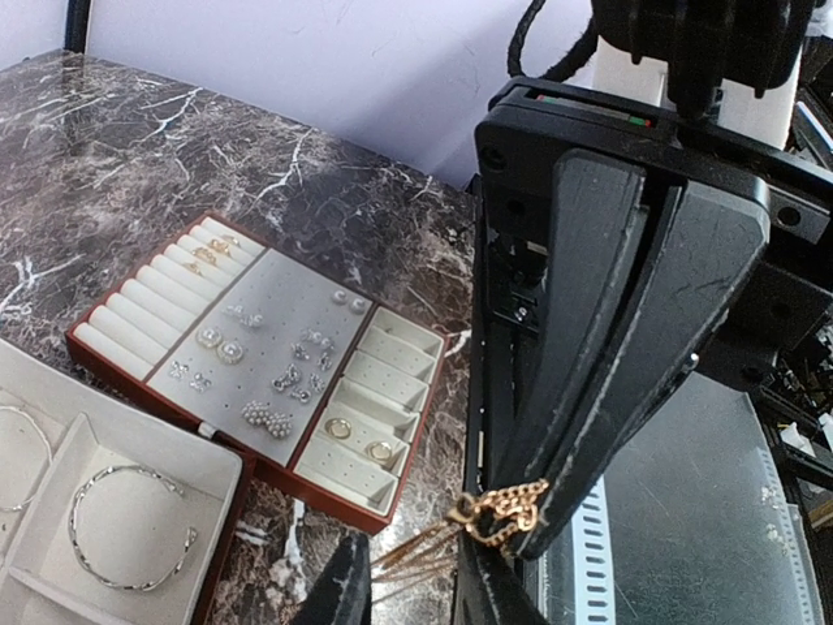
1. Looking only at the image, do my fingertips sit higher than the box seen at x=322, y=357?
no
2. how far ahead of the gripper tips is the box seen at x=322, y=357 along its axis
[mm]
~175 mm
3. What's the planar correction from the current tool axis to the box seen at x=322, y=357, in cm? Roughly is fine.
5 cm left / 5 cm down
